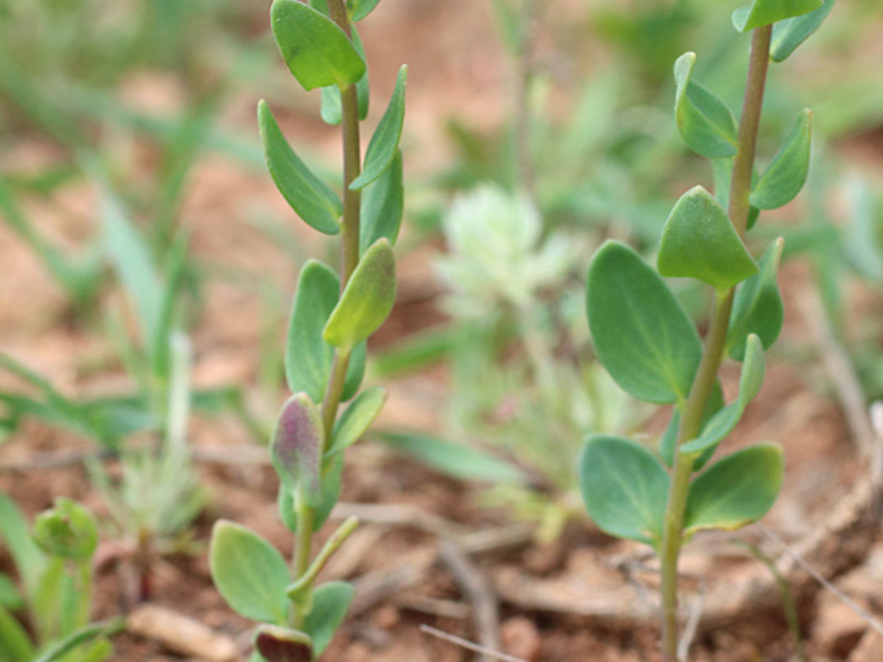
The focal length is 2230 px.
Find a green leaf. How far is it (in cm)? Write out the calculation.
Location: (639, 327)
Edges: (601, 245), (675, 403)
Span in pixels = √((675 - 601)² + (403 - 245)²) = 174 px
Physical span ≈ 1.6 cm
Distance from the camera = focal length × physical span / span in pixels = 2230 × 1.6 / 174 = 20.5 cm
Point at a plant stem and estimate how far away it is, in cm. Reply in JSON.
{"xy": [714, 339], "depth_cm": 20.0}
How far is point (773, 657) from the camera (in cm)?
24.2
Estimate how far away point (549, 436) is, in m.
0.261
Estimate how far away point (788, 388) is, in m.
0.295
